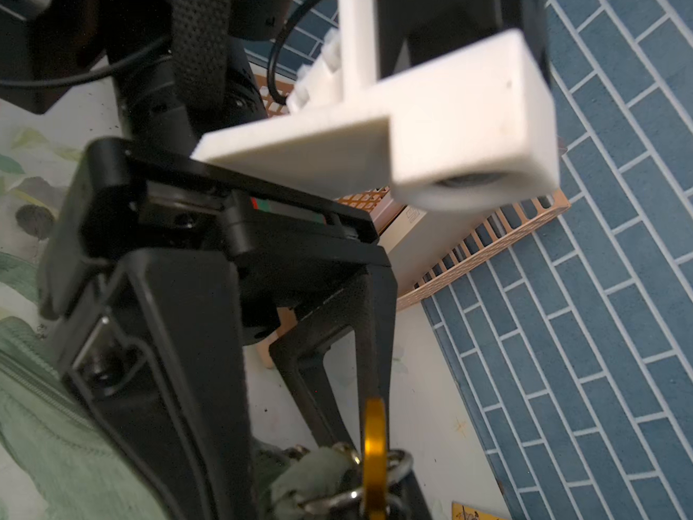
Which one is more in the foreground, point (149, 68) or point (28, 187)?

point (149, 68)

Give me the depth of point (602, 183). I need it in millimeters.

about 468 mm

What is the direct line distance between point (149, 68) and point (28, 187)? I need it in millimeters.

about 280 mm

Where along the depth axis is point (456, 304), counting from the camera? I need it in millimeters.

about 628 mm

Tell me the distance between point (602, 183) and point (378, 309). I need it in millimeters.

about 494 mm

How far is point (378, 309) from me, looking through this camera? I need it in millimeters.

about 126 mm

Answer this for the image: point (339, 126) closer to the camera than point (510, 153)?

no

